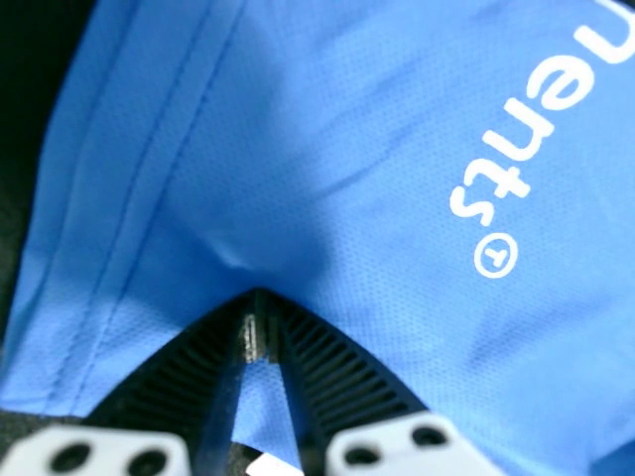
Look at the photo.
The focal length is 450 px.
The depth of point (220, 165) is 12.0 centimeters.
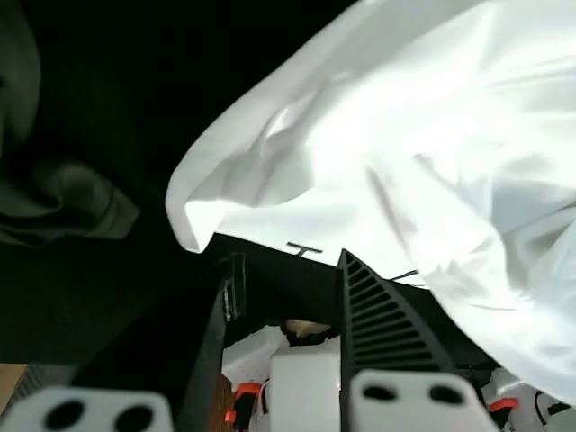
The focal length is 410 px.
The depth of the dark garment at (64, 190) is 15.6 centimeters.
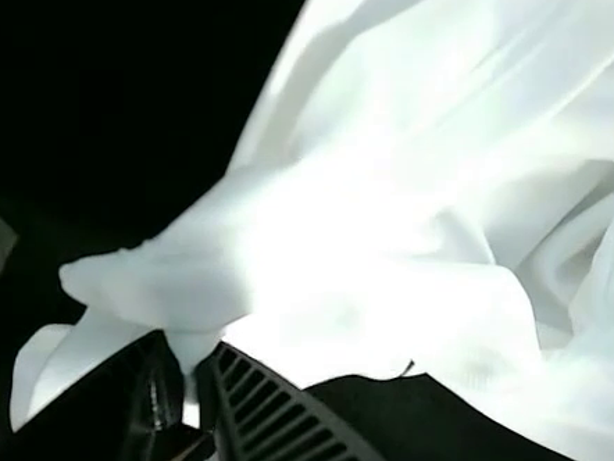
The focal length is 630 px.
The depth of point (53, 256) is 21.0 centimeters.
